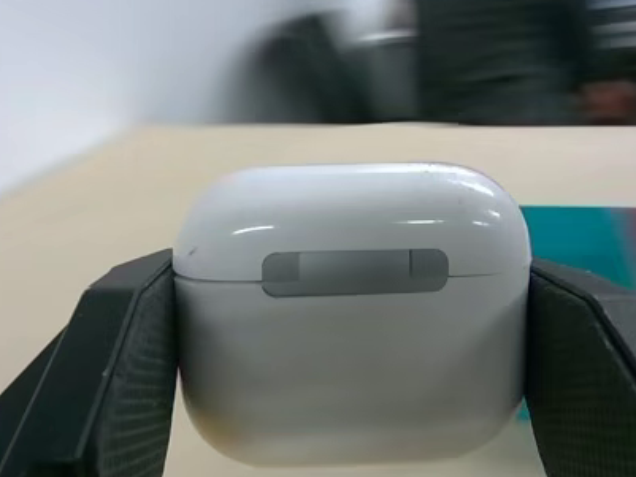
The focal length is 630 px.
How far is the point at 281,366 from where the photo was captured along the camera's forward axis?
0.087 metres

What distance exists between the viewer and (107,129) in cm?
77.9

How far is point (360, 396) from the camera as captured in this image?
3.46 inches

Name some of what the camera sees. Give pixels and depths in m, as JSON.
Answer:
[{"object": "white case", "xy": [351, 311], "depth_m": 0.086}]

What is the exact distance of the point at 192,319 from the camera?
3.46 inches

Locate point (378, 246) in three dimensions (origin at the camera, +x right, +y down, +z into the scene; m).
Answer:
(0.008, 0.001, 0.085)

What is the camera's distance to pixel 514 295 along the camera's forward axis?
0.088 meters

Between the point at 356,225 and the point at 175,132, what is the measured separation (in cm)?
79.9

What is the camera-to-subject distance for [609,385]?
6.9 cm

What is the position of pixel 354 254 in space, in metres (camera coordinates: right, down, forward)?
(0.005, 0.002, 0.085)

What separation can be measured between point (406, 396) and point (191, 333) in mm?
32

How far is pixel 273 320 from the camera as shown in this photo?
0.282 ft

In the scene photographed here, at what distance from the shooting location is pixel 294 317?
8.6 cm

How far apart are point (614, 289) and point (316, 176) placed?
43 mm

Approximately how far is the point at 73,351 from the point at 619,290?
0.068m
